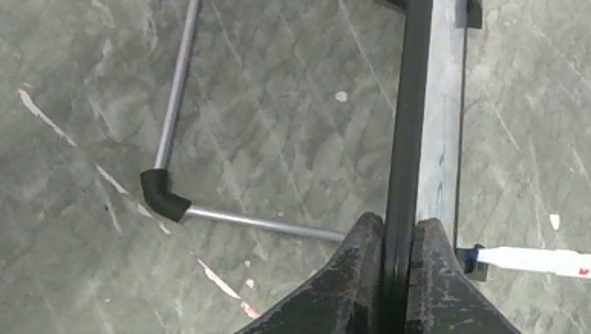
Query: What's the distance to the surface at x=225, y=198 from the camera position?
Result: About 313 millimetres from the camera.
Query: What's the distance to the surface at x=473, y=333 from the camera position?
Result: About 82 millimetres from the camera.
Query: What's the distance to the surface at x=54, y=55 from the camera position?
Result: About 302 millimetres from the camera.
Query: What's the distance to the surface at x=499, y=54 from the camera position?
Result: About 418 millimetres from the camera.
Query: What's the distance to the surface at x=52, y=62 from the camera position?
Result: About 301 millimetres from the camera.
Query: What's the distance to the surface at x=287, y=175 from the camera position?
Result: About 330 millimetres from the camera.
